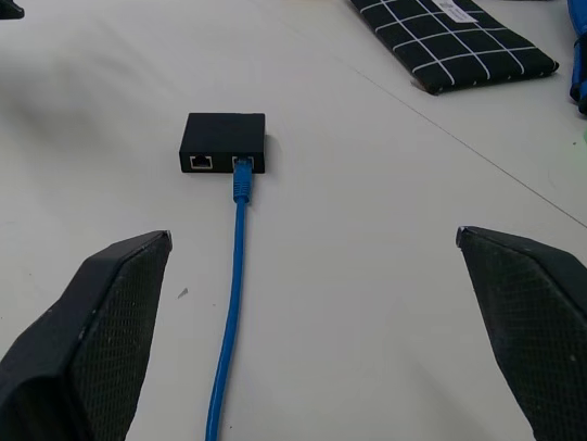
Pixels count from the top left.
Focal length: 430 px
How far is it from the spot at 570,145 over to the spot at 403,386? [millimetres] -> 251 mm.
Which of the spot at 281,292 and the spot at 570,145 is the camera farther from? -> The spot at 570,145.
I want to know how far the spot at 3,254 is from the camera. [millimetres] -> 231 mm.
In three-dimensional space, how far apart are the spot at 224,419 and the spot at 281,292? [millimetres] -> 68 mm.
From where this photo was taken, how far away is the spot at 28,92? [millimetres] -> 336 mm.
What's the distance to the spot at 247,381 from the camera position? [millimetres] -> 193 mm.
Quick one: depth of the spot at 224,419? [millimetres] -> 181 mm.
